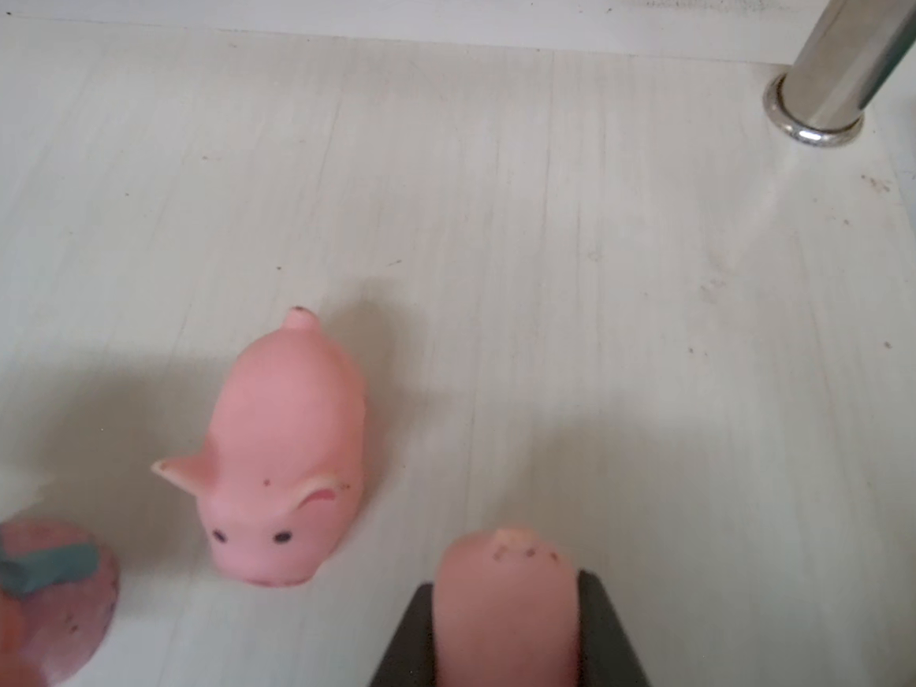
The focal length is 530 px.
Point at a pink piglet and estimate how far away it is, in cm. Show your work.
Position in the image: (287, 469)
Edges: (216, 402), (358, 514)
Apparent size = sqrt((358 - 216)^2 + (514 - 402)^2) = 181 px
Actual size: about 3.6 cm
Depth = focal length * actual size / apparent size = 530 * 3.6 / 181 = 10.5 cm
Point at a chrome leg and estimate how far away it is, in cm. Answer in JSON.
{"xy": [871, 9], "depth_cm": 14.3}
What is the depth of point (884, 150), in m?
0.171
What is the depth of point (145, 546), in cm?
12.2
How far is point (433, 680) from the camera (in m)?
0.079
